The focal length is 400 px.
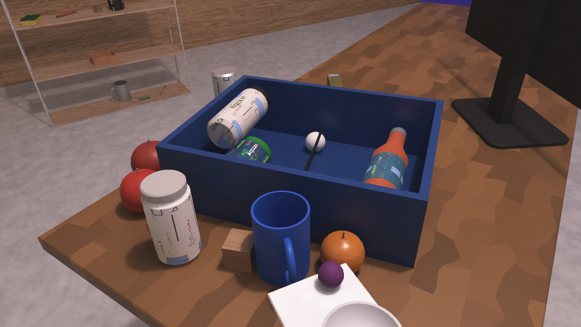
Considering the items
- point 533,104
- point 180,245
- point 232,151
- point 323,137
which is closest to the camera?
point 180,245

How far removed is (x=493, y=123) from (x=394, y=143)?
0.327m

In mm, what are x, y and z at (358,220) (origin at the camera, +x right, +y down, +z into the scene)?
(93, 77, 542)

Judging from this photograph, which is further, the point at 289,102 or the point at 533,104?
the point at 533,104

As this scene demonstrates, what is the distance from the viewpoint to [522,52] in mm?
773

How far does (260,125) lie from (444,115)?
1.390 ft

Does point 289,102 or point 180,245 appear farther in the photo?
point 289,102

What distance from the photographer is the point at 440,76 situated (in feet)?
3.658

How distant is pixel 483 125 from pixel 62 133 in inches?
83.48

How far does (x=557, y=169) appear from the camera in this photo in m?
0.736

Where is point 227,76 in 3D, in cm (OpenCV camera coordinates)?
(-12.7, -17.5, 80.7)

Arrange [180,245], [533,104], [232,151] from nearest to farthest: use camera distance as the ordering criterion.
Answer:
[180,245]
[232,151]
[533,104]

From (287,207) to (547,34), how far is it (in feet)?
1.934

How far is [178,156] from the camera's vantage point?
0.604m

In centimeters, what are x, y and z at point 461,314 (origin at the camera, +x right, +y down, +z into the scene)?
(21.0, 18.5, 49.2)

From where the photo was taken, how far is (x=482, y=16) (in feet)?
3.107

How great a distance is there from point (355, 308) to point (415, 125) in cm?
44.8

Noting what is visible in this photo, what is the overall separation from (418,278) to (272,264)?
0.654 ft

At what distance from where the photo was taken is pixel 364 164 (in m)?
0.761

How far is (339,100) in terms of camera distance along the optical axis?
77.8cm

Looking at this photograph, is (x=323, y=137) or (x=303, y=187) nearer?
(x=303, y=187)

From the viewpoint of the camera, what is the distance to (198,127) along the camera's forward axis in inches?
27.28

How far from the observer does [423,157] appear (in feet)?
2.542
